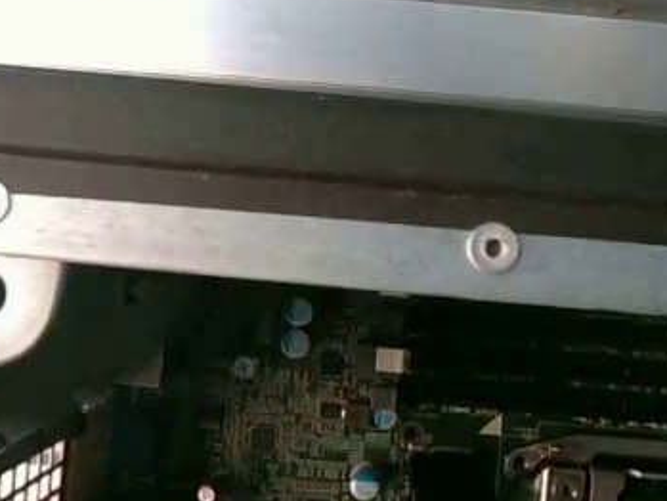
Guess how far the spot at (83, 257) is from the lens. Report lengths in centimetres. Just the number. 7.6
So how far away from us is the spot at (595, 46) in this picture in centimetres? Just the number. 24.0
closer to camera: the spot at (459, 373) or the spot at (125, 121)? spot at (125, 121)
Tell me how far into the scene the spot at (193, 261) sits, measured from the camera. Report lengths in centimetres. Just the number. 7.5
How far from the camera would you say the spot at (157, 492) is in centimetres? Just the number. 22.3
Quick one: depth of the spot at (224, 436) in centimetres? Just the number. 22.6
